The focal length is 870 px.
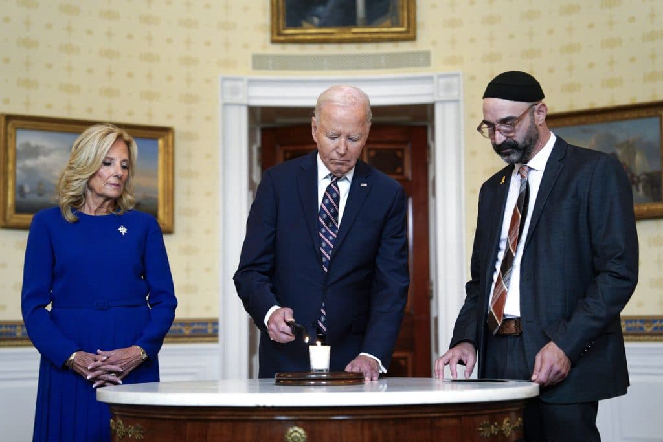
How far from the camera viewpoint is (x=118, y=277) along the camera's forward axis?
370 centimetres

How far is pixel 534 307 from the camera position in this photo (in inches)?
120

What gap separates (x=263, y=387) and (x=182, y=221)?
165 inches

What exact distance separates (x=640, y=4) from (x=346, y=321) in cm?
411

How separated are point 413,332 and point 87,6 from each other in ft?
12.0

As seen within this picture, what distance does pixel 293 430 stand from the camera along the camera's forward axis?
7.80ft

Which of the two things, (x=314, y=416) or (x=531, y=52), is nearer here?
(x=314, y=416)

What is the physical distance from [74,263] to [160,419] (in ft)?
4.55

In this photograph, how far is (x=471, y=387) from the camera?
2602mm

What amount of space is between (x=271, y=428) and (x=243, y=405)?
0.36ft

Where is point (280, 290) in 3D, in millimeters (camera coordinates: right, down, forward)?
(-203, 277, 3465)

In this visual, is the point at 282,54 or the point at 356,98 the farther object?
the point at 282,54

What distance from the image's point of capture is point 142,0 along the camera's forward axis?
6.69 metres

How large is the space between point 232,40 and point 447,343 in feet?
9.58

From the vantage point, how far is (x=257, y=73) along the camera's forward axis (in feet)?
22.5

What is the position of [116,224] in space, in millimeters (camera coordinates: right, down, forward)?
(-946, 14, 3820)

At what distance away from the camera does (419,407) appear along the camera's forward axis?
94.8 inches

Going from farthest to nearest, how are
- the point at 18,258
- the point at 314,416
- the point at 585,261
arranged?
1. the point at 18,258
2. the point at 585,261
3. the point at 314,416

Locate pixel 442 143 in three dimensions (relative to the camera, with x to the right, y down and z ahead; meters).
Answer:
(0.87, -0.61, 6.80)

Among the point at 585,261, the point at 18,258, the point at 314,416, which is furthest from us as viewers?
the point at 18,258

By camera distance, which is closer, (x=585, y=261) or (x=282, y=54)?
(x=585, y=261)

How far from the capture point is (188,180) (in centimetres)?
670

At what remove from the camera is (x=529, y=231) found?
3139 mm
